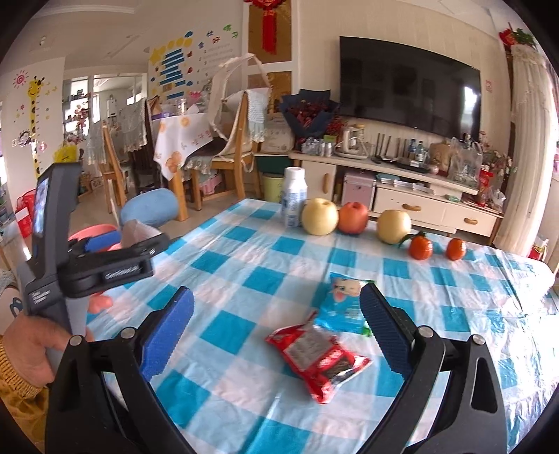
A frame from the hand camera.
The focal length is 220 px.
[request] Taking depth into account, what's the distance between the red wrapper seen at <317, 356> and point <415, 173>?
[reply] 57.6 inches
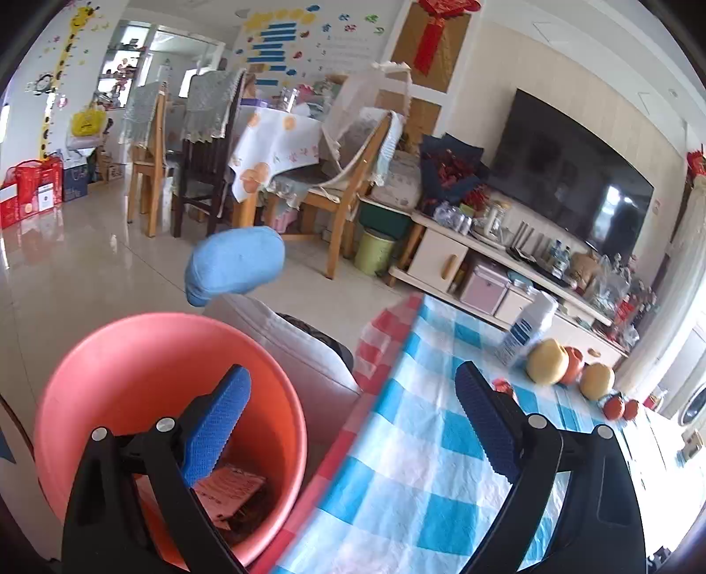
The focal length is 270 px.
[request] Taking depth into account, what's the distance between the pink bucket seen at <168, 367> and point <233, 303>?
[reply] 5.1 inches
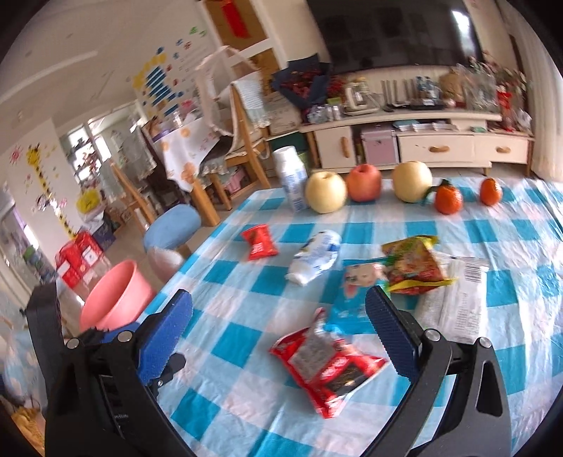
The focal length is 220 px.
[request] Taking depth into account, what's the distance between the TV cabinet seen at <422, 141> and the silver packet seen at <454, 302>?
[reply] 50.7 inches
